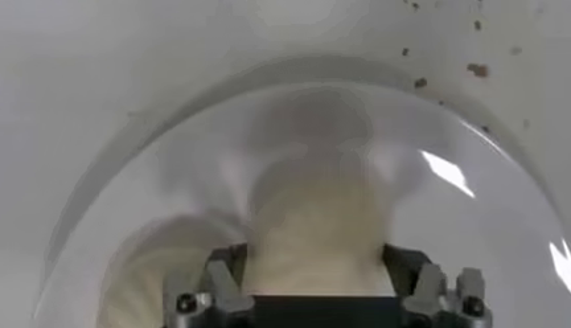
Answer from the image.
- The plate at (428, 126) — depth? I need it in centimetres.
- 25.4 cm
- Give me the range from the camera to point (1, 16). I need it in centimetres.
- 23.8 cm
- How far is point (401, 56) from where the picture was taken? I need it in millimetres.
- 271 mm
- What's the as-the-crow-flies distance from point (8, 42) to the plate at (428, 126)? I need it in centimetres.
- 24.1 cm
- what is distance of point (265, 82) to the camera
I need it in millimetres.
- 258 mm
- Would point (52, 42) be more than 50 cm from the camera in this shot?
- no
